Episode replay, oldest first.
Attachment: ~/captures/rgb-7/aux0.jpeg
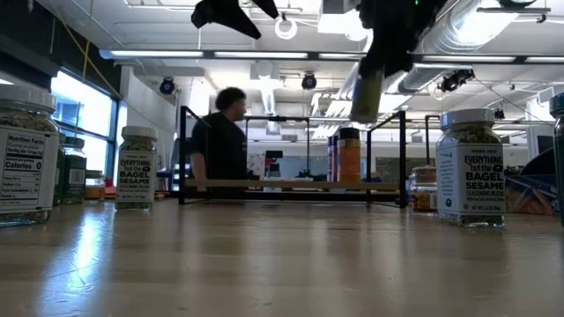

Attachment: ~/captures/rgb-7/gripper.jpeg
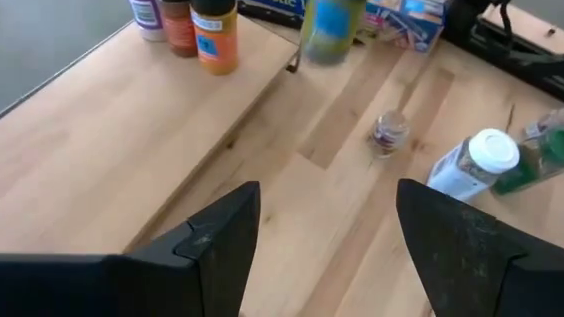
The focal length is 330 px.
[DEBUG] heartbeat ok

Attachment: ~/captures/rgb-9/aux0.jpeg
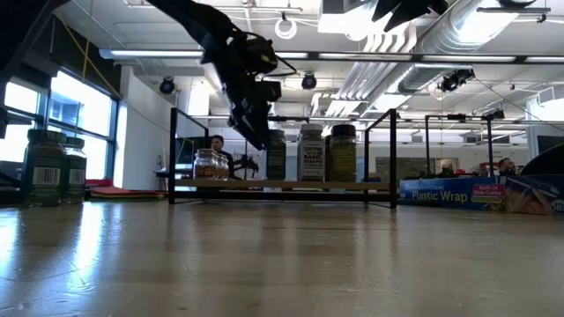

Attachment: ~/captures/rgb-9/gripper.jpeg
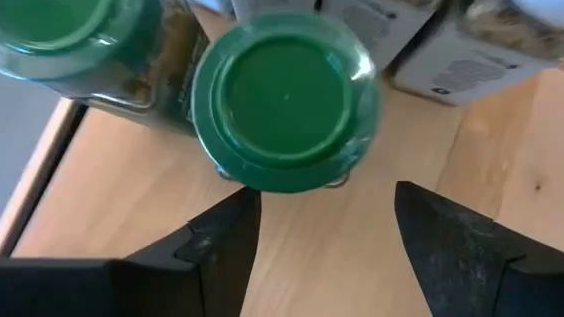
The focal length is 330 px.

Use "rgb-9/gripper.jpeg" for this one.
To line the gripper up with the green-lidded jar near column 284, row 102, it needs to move 0.013 m left.
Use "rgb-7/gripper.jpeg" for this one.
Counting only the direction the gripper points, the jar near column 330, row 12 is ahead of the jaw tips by 0.154 m.
